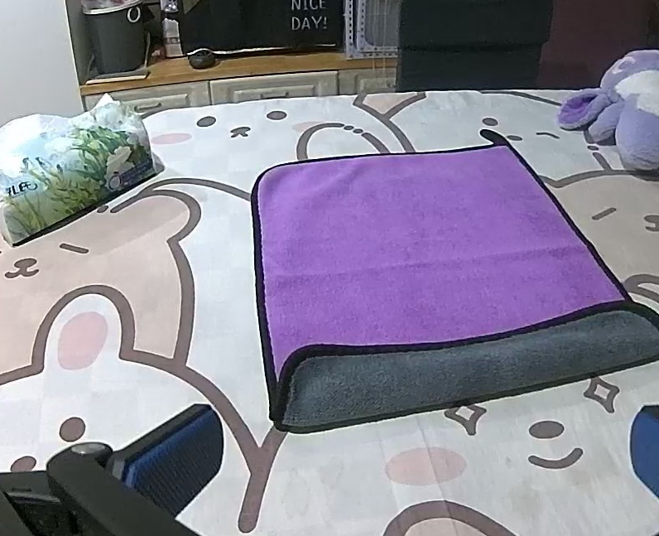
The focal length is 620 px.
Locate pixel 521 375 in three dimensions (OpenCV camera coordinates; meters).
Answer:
(0.131, 0.075, 0.407)

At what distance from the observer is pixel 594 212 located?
0.574m

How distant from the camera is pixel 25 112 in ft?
7.230

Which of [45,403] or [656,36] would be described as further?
[656,36]

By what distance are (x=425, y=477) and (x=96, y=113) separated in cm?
48.0

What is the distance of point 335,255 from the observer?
525 mm

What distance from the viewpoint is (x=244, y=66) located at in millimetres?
2237

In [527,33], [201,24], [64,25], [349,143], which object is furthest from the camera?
[201,24]

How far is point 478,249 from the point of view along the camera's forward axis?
20.75 inches

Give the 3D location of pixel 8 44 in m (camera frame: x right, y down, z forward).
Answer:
(-1.249, -0.827, 2.016)

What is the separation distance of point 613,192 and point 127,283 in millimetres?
491

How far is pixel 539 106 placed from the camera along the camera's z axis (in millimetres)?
764

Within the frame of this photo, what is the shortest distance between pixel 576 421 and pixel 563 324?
84 millimetres

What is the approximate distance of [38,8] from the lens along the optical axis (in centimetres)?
195.1

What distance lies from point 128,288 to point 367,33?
191.8cm

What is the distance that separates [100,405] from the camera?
16.24 inches

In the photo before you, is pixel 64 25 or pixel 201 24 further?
pixel 201 24

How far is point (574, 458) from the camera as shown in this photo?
1.193 feet

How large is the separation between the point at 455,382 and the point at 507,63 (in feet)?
4.007

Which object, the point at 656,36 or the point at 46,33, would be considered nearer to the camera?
the point at 46,33

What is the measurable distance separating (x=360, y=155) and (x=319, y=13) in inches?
68.13

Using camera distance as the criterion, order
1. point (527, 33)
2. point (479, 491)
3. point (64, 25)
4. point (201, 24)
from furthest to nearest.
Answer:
point (201, 24), point (64, 25), point (527, 33), point (479, 491)

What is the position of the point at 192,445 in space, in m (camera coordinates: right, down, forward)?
(-0.031, 0.039, 0.132)
